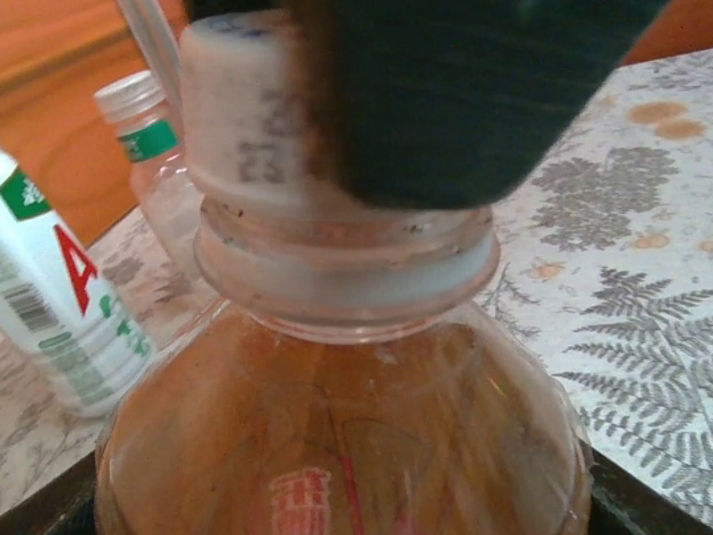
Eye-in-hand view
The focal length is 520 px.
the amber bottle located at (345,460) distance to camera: 6.4 cm
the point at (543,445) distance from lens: 7.0 cm
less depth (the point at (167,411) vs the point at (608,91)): The point at (167,411)
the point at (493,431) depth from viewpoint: 6.9 cm
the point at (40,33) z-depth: 56.2 cm
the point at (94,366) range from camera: 29.1 cm
